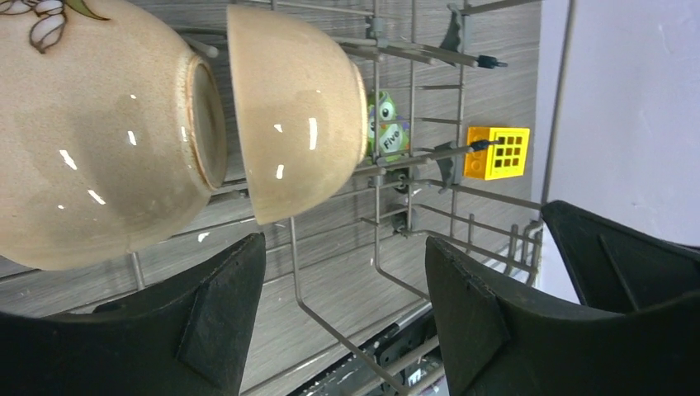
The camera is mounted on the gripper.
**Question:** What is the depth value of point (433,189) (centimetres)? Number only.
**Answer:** 43.3

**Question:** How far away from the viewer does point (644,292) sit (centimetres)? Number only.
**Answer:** 19.5

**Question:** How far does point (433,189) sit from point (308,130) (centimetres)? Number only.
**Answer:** 29.8

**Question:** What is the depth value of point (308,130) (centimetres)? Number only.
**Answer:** 16.1

